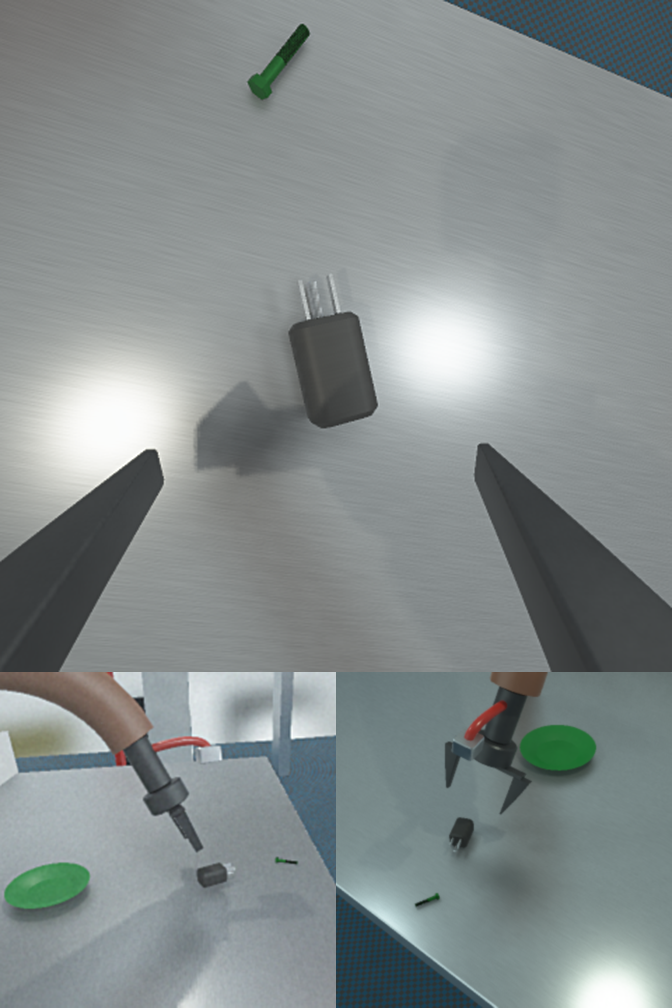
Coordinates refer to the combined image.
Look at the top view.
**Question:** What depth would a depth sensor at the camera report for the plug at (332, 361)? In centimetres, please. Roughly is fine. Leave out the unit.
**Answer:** 16

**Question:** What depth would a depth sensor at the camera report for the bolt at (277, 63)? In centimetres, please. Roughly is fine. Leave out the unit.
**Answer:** 18

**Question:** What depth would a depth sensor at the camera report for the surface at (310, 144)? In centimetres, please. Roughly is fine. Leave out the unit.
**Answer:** 19

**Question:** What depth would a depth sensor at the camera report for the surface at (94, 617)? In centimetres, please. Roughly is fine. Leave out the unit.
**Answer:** 17

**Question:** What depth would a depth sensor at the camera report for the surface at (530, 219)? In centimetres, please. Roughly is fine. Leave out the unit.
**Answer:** 21

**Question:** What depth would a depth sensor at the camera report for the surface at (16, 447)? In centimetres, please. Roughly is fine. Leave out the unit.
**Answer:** 17

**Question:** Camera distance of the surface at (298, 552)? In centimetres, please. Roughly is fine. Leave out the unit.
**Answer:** 19

